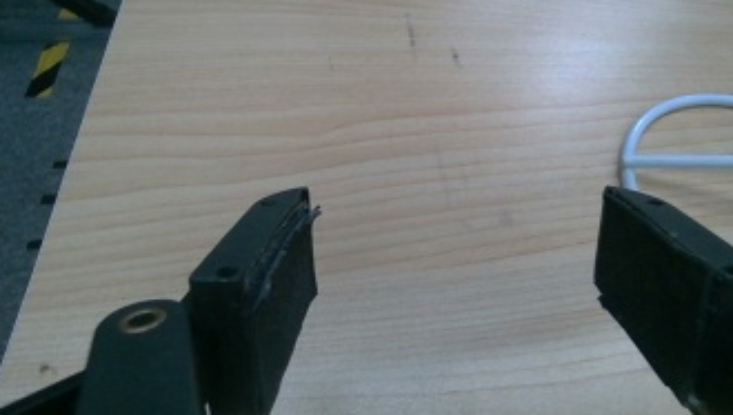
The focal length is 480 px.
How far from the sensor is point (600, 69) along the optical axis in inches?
9.46

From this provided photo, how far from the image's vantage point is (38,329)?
162 millimetres

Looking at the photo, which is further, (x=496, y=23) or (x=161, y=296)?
(x=496, y=23)

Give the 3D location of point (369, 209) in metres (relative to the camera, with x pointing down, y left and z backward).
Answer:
(0.001, -0.002, -0.188)

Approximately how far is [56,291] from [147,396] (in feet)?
0.454

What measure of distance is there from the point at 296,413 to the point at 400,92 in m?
0.147

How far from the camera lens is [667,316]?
0.251 ft

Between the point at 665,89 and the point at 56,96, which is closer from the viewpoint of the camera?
the point at 665,89

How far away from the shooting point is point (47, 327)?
16.2 cm

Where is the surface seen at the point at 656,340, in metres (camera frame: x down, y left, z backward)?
(0.023, -0.050, -0.080)

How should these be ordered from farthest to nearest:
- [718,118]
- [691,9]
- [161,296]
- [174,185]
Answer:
1. [691,9]
2. [718,118]
3. [174,185]
4. [161,296]

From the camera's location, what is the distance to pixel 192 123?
21.4 cm

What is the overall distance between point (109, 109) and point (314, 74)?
9.1 centimetres

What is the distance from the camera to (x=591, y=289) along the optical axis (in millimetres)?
168

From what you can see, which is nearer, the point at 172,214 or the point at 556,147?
the point at 172,214

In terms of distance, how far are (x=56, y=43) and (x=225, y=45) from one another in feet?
4.516

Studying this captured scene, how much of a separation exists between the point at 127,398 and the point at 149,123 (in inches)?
7.13

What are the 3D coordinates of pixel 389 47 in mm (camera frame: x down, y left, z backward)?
(-83, -12, -247)

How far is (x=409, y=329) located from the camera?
16.1 cm

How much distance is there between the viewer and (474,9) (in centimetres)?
26.8

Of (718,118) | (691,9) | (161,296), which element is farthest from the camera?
(691,9)

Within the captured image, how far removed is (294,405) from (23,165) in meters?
1.198

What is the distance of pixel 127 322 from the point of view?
69 millimetres
